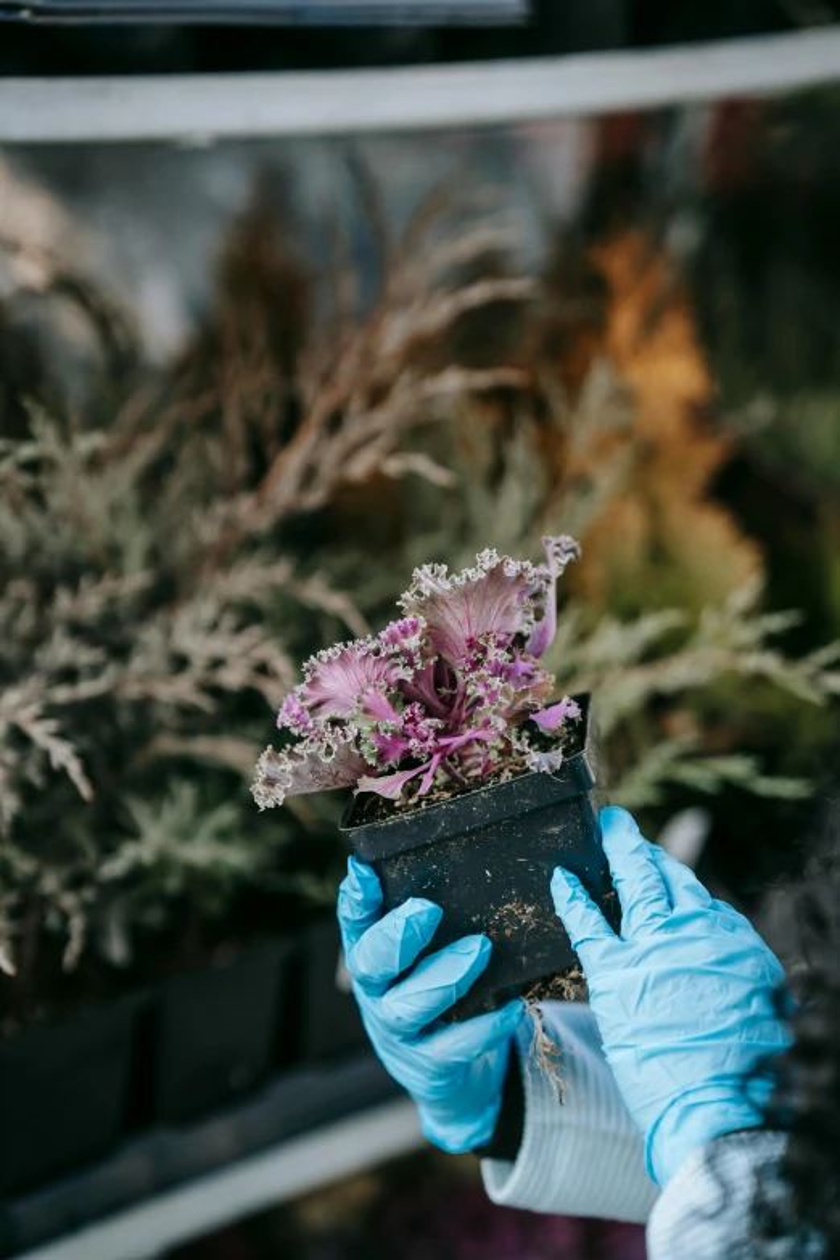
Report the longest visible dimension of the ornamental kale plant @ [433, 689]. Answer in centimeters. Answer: I'd put the ornamental kale plant @ [433, 689] at 18 cm.
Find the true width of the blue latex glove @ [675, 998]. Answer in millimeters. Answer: About 88 mm across.
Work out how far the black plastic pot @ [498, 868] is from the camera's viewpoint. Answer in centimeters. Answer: Roughly 61 cm.
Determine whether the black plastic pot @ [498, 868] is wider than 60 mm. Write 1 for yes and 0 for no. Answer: 1
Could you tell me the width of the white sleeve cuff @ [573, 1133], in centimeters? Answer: roughly 12 cm
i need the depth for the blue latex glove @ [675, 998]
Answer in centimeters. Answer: Approximately 61 cm.
